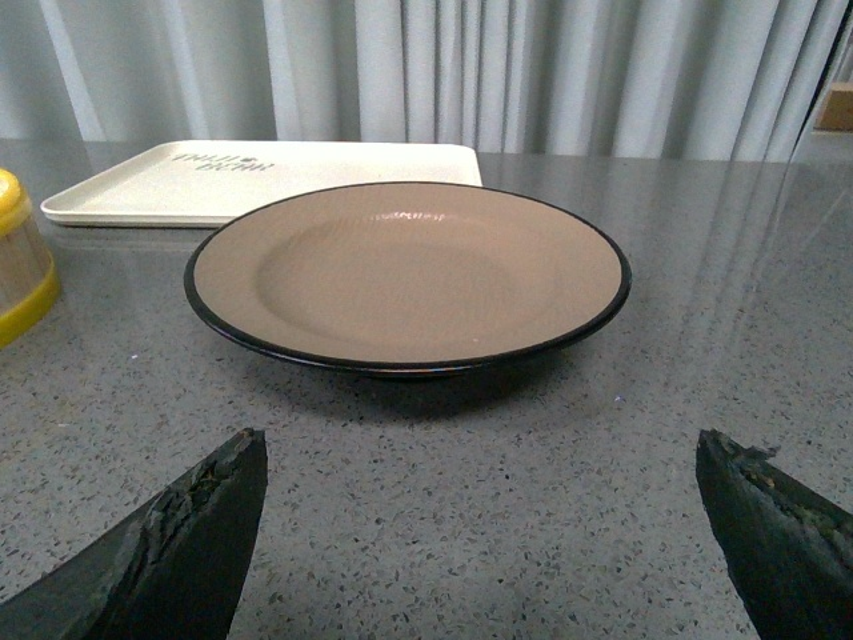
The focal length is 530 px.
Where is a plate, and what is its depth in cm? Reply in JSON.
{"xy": [383, 279], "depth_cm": 32.0}
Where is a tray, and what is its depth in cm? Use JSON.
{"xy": [193, 183], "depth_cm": 55.2}
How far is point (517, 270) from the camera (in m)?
0.318
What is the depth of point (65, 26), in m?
0.646
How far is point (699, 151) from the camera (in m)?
0.687
